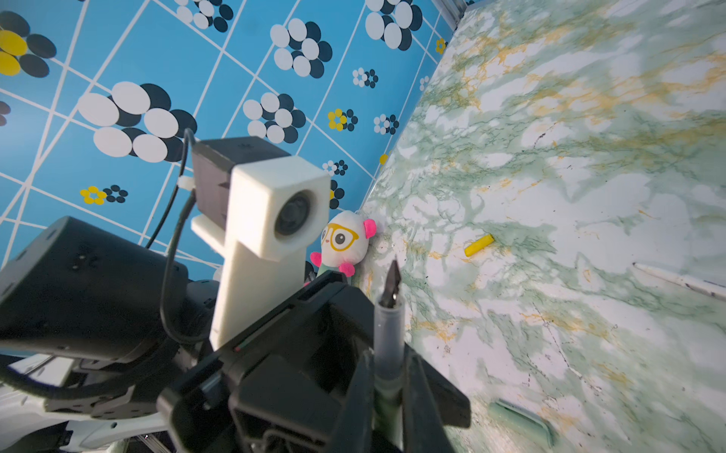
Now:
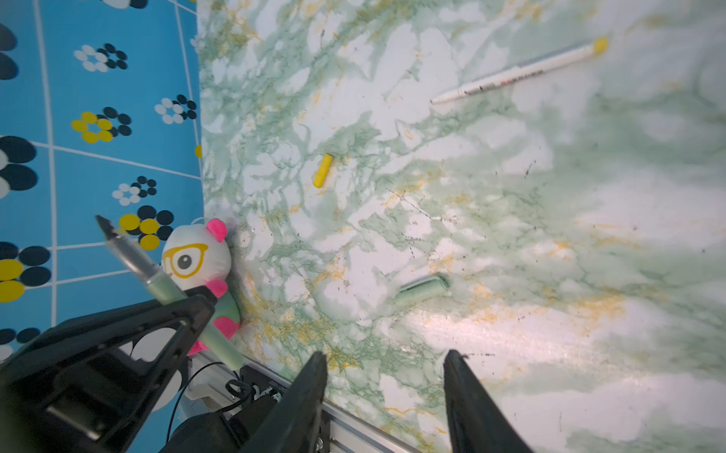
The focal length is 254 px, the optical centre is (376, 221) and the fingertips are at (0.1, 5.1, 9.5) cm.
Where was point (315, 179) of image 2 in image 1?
[467, 246]
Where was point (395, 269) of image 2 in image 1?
[501, 379]
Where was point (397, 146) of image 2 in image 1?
[568, 276]
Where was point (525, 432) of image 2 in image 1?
out of view
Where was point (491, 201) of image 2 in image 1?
[658, 411]
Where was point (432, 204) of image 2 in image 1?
[578, 356]
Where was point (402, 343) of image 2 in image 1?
[471, 446]
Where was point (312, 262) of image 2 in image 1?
[426, 307]
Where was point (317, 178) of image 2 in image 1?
[469, 247]
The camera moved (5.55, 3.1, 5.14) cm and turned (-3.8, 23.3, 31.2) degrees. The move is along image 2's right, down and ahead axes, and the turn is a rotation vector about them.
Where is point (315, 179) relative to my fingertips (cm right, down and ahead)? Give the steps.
Same point in image 1: (467, 246)
Lens distortion: small
Corrected for the turn = (467, 246) rotated by (3.8, -23.3, -31.2) degrees = (360, 208)
Disparity in x = 360 - 315 = 45 px
Pixels from centre = 360 - 376 = -16 px
Depth = (focal length * move right - pixels from centre * move ahead) / disparity = (254 * 5.55 - (-16) * 5.14) / 45 = (1409.7 - (-82.24)) / 45 = 1491.94 / 45 = 33.2 cm
Right of the camera: about -8.1 cm
Down from the camera: about -5.2 cm
Offset = (right, down, depth) - fingertips = (-8.1, -5.2, 33.2) - (0.1, 5.1, 9.5) = (-8.2, -10.3, 23.7) cm
Would the fingertips close on that exact spot? no
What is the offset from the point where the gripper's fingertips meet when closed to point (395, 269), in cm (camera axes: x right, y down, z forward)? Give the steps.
Same point in image 1: (501, 379)
Lens distortion: small, but non-square pixels can throw off triangulation
Estimated depth: about 27.8 cm
Right of the camera: about 2.0 cm
Down from the camera: about 4.9 cm
Offset = (right, down, depth) - fingertips = (2.0, 4.9, 27.8) - (0.1, 5.1, 9.5) = (1.9, -0.2, 18.3) cm
Would the fingertips close on that exact spot? no
